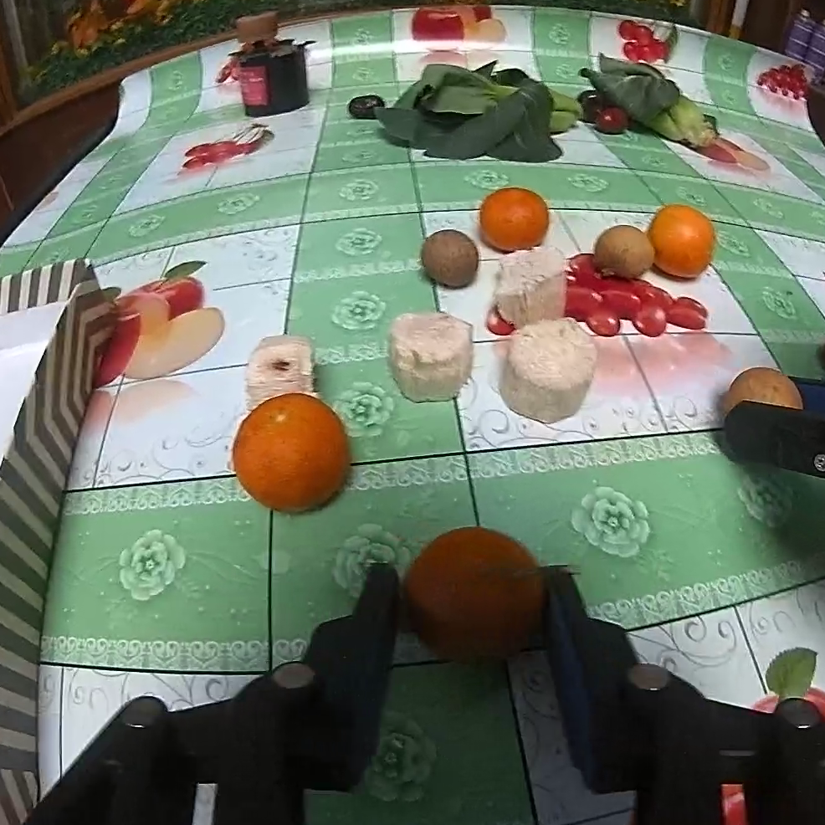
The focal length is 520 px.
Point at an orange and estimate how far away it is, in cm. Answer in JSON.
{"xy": [475, 604], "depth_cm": 10.7}
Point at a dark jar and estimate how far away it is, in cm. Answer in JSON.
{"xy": [269, 79], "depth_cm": 29.8}
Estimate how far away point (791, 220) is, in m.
0.270
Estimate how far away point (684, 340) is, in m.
0.188
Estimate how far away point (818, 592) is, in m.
0.130
